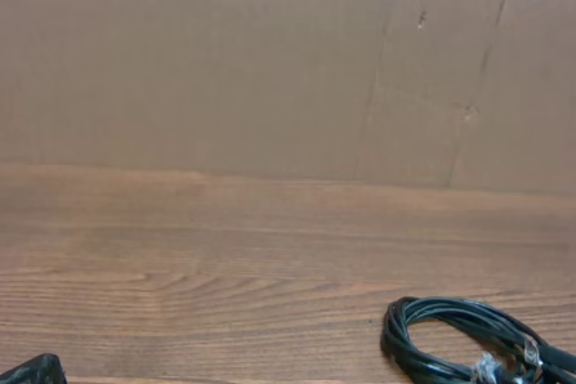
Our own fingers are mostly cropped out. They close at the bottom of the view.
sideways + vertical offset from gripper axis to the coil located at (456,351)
It's 0.148 metres right and 0.162 metres down in the gripper's frame.

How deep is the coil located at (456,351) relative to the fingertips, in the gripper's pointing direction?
The coil located at (456,351): 0.191 metres.

